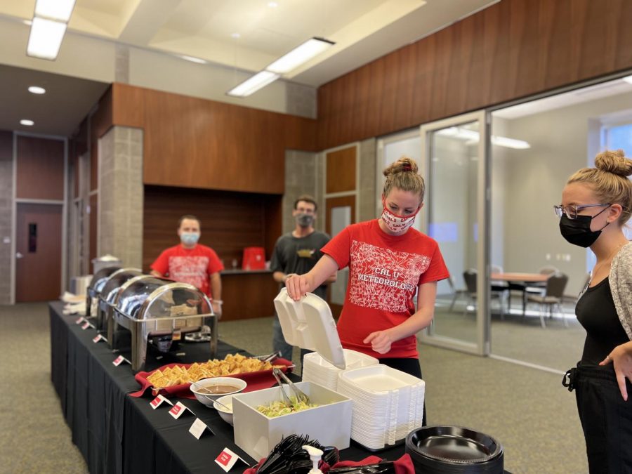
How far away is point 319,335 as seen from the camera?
1.30 m

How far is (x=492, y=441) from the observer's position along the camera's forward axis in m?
1.06

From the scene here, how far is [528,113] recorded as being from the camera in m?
8.61

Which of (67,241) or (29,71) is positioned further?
(67,241)

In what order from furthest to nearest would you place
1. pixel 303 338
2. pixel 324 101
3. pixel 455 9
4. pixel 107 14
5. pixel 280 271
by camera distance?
pixel 324 101 > pixel 107 14 > pixel 455 9 > pixel 280 271 > pixel 303 338

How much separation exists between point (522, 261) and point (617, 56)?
19.4ft

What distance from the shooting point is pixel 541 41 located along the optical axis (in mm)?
4551

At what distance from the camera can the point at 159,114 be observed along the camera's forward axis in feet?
21.7

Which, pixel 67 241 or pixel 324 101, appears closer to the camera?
pixel 324 101

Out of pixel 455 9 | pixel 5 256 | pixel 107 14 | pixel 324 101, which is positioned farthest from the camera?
pixel 5 256

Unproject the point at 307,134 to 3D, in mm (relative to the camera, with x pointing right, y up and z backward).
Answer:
(-141, 1788, -8016)

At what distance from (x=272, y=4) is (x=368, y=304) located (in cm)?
501

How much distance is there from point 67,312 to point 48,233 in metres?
7.29

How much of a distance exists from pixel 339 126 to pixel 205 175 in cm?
230

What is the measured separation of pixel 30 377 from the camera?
4.37 meters

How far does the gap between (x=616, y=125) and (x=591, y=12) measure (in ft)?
16.4

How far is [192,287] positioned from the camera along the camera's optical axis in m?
2.41

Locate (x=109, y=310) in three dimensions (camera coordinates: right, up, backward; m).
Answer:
(-1.16, -0.41, -2.58)

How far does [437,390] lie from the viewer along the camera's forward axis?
13.2 feet

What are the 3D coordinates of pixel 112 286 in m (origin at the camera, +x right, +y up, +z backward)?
(-1.31, -0.32, -2.96)

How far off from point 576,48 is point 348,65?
341cm

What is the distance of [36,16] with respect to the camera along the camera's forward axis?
427cm

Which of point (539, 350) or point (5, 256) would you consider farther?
point (5, 256)
